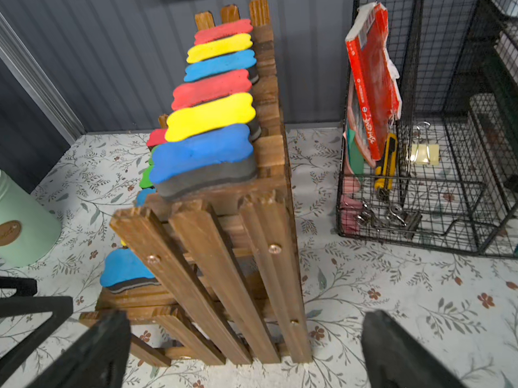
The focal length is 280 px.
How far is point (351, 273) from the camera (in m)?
0.403
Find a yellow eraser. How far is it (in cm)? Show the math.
Location: (237, 43)
Opposite edges: (187, 55), (250, 39)
Span in the image = √((250 - 187)² + (55 - 39)²) = 65 px
True span ≈ 7.1 cm
Depth = focal length × true span / span in the image = 280 × 7.1 / 65 = 30.6 cm
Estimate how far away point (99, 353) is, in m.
0.077
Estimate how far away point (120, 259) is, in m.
0.297
